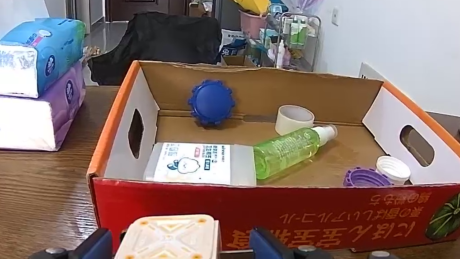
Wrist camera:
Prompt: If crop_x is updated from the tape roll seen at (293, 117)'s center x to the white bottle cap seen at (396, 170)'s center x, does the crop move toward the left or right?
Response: right

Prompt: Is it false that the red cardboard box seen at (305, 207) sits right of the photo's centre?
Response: no

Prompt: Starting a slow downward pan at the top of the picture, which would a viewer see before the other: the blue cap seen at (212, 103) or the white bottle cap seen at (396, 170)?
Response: the blue cap

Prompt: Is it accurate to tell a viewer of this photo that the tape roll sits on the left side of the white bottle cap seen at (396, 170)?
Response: yes

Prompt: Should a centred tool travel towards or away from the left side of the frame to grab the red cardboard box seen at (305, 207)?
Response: away from

